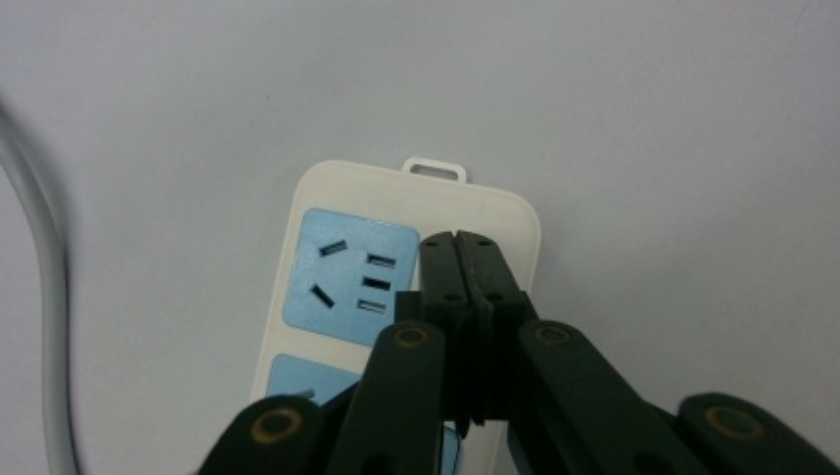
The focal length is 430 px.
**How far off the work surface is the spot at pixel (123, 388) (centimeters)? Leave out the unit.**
0.0

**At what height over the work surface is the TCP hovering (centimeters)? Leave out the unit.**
3.3

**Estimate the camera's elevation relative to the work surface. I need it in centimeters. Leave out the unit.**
14.6

